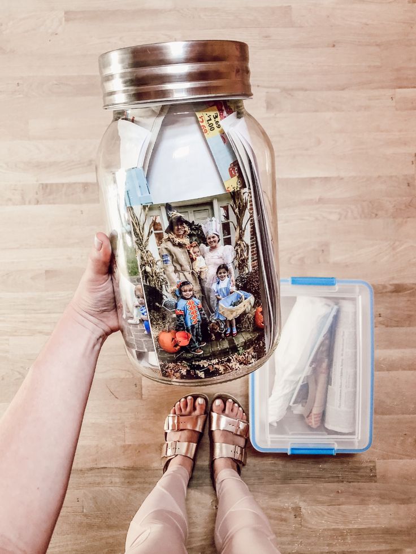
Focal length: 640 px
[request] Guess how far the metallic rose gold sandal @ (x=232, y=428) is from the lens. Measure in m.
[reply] 1.47m
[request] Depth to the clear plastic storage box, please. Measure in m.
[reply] 1.39m
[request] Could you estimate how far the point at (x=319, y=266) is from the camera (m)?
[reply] 1.46m
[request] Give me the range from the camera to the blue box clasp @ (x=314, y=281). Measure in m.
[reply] 1.38m
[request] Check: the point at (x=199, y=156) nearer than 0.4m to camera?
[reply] no
